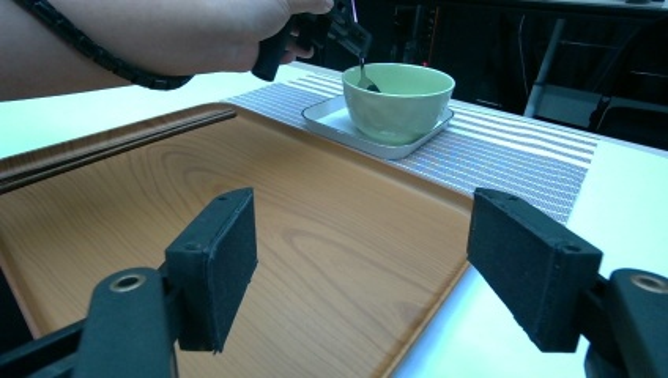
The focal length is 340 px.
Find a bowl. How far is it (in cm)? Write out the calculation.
Position in the image: (396, 114)
Endpoints: (347, 103), (446, 103)
Size in pixels = 446 - 347 = 99 px
Real size: about 9.9 cm
Depth = focal length * real size / size in pixels = 340 * 9.9 / 99 = 34.0 cm
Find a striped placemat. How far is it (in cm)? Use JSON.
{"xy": [495, 151], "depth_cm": 36.6}
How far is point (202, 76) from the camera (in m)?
0.604
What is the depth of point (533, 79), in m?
1.525
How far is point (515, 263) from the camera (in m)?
0.082
